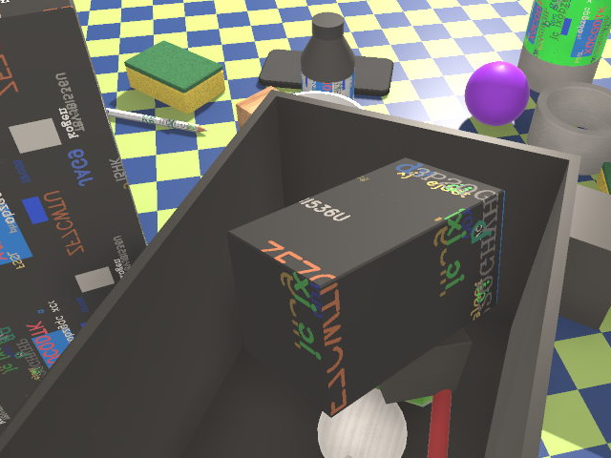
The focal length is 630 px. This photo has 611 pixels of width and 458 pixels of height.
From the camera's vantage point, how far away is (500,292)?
0.46 meters

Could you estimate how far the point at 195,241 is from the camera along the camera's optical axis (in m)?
0.36

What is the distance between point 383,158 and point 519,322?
0.465 feet

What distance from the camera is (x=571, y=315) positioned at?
48.2cm

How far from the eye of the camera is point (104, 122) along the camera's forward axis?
0.27 m

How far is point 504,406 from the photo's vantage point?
0.36 metres

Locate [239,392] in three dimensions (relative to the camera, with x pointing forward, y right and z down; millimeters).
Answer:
(448, -47, 116)

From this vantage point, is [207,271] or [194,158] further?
[194,158]

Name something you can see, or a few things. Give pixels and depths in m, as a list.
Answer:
- ball (496, 93): 0.620 m
- box (366, 277): 0.257 m

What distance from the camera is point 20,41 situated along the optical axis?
23.4cm

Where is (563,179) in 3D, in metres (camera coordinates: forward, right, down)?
(0.364, 0.153, -0.029)

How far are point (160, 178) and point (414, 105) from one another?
28.9 cm

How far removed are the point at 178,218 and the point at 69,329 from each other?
85 millimetres

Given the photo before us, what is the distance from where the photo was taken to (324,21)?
1.893 feet

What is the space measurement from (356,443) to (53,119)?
24.0 centimetres

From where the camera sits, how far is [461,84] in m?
0.72
